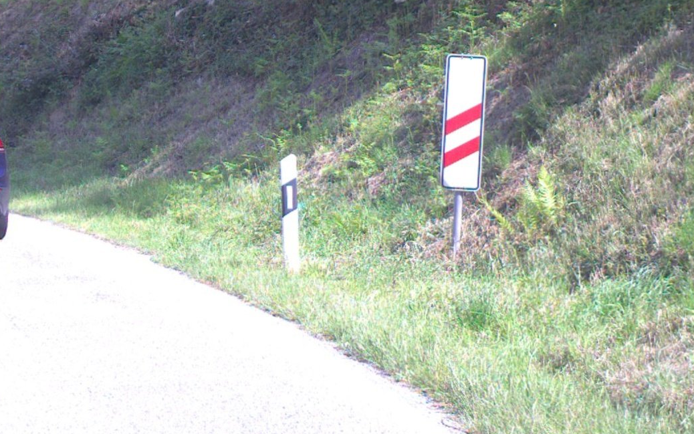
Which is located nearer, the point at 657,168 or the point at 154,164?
the point at 657,168

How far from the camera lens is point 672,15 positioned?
18.1m

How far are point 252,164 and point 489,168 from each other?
29.7 ft

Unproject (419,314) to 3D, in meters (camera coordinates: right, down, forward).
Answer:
(0.44, 0.60, 14.13)

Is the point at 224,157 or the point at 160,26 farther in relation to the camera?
the point at 160,26

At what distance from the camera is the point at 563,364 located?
461 inches

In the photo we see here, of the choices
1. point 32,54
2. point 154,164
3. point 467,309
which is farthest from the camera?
point 32,54

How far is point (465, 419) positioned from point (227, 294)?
250 inches

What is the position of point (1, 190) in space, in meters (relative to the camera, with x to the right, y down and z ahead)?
(-3.24, -0.24, 21.39)

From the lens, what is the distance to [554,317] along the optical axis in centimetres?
1291

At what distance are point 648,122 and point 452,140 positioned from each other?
4761mm

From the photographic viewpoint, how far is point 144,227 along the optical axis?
23.1m

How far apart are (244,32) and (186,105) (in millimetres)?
1265

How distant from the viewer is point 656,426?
959 cm

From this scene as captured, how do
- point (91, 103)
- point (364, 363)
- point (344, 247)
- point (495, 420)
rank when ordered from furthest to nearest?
point (91, 103)
point (344, 247)
point (364, 363)
point (495, 420)

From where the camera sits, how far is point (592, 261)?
46.4 feet

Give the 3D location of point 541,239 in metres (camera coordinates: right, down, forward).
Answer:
(1.33, 0.15, 15.79)

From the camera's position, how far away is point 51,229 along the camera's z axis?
24148 millimetres

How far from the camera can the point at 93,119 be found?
3471cm

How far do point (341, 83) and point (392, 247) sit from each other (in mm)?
8443

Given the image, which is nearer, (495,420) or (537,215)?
(495,420)

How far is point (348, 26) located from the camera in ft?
91.6

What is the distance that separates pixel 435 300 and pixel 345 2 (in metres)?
14.0
